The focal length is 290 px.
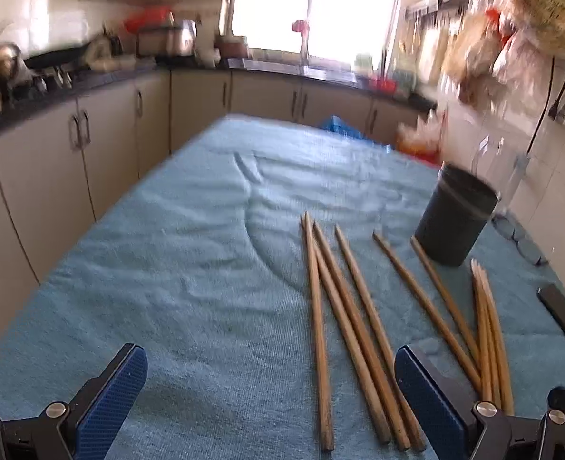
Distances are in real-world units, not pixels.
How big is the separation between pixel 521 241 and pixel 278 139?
1.638 feet

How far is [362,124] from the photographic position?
4.731 feet

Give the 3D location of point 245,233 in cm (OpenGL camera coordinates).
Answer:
(-3.7, -0.3, -28.8)

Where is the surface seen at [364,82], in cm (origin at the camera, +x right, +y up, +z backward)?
(47.8, 86.7, -151.1)

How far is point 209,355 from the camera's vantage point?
0.565 ft

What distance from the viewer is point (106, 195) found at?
109.7 cm

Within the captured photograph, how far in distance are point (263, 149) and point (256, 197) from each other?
176 mm

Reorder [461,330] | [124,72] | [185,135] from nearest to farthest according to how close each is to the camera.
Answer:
[461,330], [124,72], [185,135]

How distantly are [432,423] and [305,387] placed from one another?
11.0 cm

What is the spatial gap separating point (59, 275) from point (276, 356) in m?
0.194

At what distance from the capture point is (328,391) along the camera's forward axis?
0.160m

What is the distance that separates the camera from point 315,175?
43.5cm

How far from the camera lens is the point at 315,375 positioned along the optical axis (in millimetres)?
174

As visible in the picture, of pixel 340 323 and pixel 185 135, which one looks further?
pixel 185 135

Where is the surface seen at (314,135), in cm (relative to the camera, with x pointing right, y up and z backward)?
(7.1, 20.7, -61.8)

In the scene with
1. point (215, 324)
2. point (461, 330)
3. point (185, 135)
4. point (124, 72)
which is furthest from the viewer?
point (185, 135)

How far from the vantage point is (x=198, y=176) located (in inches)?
14.63

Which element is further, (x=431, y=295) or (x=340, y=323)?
(x=431, y=295)

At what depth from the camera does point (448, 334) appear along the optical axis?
0.699 feet

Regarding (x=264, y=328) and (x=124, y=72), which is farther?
(x=124, y=72)

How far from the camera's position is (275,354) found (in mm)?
183

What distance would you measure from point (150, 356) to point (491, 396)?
0.258 meters

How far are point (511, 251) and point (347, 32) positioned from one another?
6.242 ft
